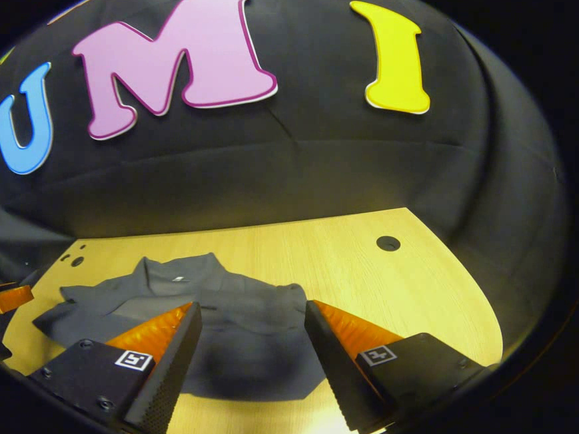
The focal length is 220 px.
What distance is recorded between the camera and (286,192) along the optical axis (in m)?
0.452

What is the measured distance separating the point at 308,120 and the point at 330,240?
27.2cm

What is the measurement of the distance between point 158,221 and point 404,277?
0.561m

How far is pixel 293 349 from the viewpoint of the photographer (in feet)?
0.750

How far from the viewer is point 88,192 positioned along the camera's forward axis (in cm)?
34.7

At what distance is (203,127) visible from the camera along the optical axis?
0.318 meters

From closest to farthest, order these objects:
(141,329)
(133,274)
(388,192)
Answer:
(141,329), (133,274), (388,192)

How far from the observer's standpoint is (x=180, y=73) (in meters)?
0.237

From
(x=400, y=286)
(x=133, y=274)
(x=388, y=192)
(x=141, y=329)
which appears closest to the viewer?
(x=141, y=329)

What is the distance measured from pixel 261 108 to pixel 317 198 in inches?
9.70

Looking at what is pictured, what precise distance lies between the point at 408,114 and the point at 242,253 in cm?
48.6

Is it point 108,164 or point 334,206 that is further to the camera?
point 334,206

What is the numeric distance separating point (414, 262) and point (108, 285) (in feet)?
2.114

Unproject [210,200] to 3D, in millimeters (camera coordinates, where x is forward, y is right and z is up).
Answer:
(439, -169, 40)

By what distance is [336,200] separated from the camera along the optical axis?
0.487 metres

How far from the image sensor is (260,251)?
432 mm

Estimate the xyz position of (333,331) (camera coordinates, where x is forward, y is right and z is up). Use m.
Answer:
(0.105, 0.029, -0.073)

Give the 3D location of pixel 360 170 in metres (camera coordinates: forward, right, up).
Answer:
(0.434, 0.157, 0.112)

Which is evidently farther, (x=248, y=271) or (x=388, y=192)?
(x=388, y=192)

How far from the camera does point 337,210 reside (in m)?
0.511

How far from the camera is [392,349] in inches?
2.84

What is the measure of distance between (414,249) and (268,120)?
396 millimetres
